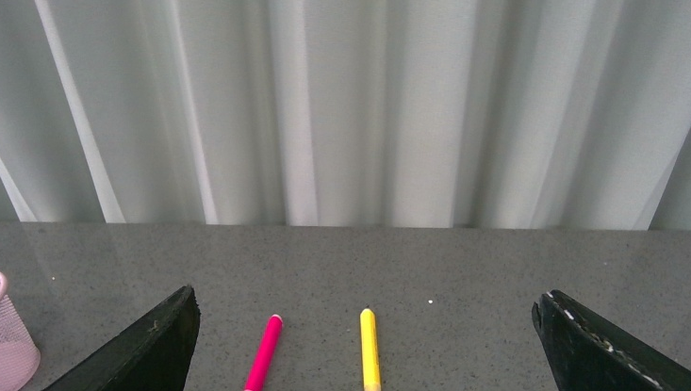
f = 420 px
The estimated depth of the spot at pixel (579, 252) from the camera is 57.3 cm.
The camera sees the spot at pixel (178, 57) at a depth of 51.8 cm.
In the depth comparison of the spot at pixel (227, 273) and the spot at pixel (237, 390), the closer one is the spot at pixel (237, 390).
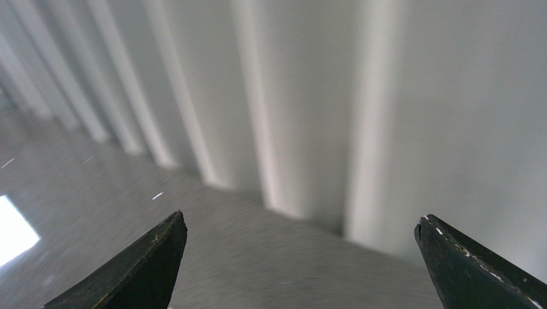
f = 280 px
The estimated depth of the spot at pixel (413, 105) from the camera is 27.0 cm.
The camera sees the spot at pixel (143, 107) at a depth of 54.7 cm.
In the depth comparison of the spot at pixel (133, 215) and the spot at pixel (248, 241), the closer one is the spot at pixel (248, 241).
